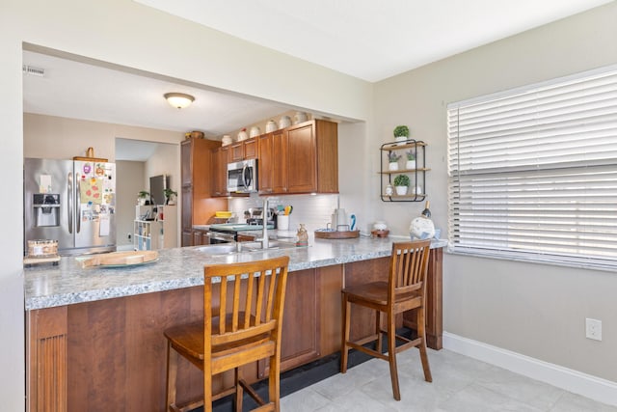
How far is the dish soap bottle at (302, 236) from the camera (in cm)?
284.9
